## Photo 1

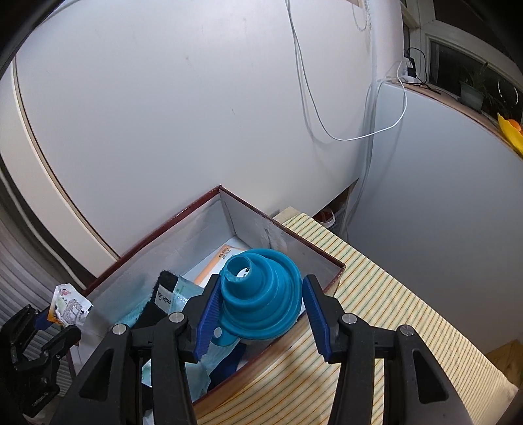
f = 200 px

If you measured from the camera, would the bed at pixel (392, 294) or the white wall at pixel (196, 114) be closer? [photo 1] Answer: The white wall
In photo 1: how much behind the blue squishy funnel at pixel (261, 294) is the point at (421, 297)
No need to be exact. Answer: 46 cm
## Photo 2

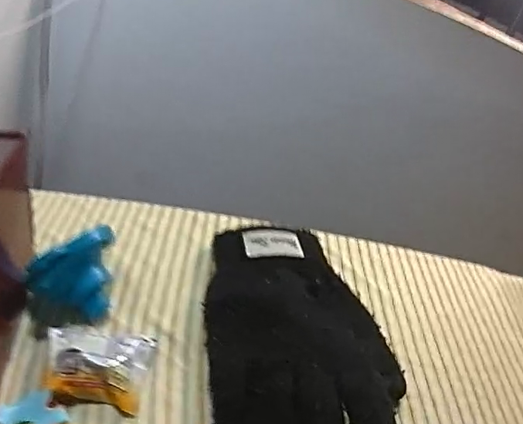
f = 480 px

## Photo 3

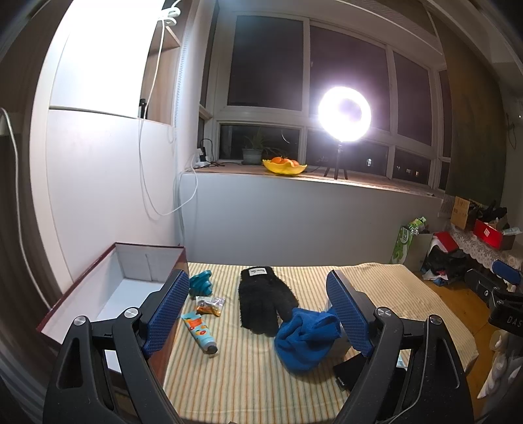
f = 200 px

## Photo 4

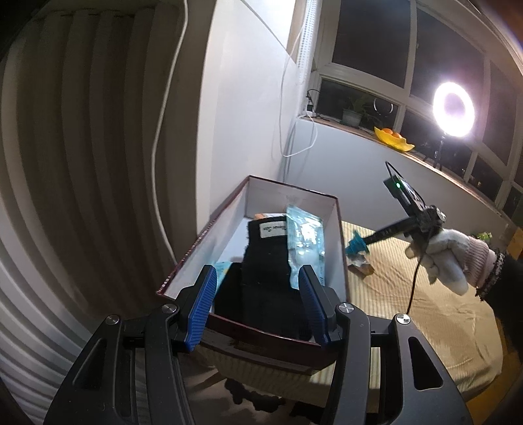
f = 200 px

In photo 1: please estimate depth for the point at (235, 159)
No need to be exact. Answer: 25 cm
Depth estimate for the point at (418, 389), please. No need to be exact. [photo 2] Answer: 27 cm
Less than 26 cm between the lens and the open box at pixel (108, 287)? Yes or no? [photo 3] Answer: No
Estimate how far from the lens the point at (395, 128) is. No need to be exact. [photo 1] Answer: 39 cm
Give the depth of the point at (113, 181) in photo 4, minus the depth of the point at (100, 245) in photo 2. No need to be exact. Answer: -6 cm
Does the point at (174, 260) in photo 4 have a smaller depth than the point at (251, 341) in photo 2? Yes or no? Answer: Yes
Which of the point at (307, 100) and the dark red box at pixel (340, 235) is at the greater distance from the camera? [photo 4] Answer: The point at (307, 100)
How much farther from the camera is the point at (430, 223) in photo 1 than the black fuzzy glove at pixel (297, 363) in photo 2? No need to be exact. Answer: 20 cm
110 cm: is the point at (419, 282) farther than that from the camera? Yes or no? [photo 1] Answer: No
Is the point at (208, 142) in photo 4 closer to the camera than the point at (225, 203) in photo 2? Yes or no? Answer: Yes
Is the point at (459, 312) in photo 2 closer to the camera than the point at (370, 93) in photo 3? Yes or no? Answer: Yes
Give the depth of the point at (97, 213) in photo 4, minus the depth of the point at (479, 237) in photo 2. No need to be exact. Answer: -64 cm
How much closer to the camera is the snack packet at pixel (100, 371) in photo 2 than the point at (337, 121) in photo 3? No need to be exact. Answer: 61 cm
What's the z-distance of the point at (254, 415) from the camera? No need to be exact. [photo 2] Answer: 22 cm
